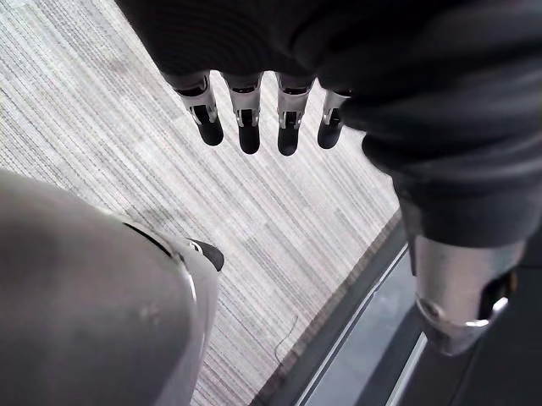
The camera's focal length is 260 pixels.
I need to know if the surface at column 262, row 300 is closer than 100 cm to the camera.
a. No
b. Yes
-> b.
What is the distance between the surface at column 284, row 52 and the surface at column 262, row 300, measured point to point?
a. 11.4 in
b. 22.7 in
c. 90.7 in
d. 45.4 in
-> b.
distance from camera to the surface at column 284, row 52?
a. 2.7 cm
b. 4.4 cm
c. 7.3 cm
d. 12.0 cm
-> c.
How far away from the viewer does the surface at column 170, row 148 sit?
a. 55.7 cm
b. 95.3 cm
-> a.
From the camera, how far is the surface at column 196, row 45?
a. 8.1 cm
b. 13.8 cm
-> a.
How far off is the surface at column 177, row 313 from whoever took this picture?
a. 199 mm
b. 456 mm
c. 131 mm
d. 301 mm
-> c.
